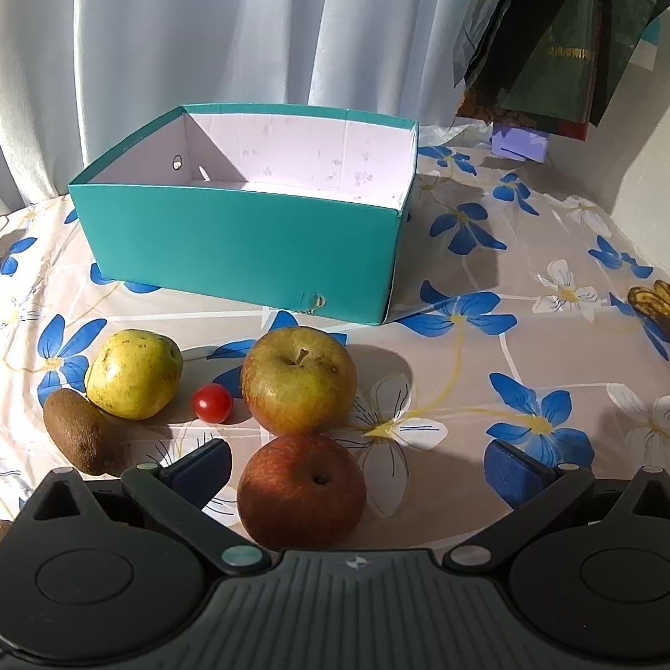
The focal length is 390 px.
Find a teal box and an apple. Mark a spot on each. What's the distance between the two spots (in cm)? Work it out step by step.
Teal box: pixel (274, 205), depth ≈ 23.5 cm
Apple: pixel (298, 373), depth ≈ 21.2 cm
Offset across the image ≈ 10.9 cm
Depth offset = 23.5 − 21.2 = 2.3 cm
Total distance = √(offset across the image² + depth offset²) = √(10.9² + 2.3²) = 11.1 cm
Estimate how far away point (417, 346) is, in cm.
30.4
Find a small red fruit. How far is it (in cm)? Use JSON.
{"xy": [211, 399], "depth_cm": 23.8}
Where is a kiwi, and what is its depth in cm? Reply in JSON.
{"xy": [81, 430], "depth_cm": 18.9}
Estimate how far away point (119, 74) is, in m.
0.337
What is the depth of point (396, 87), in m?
0.505
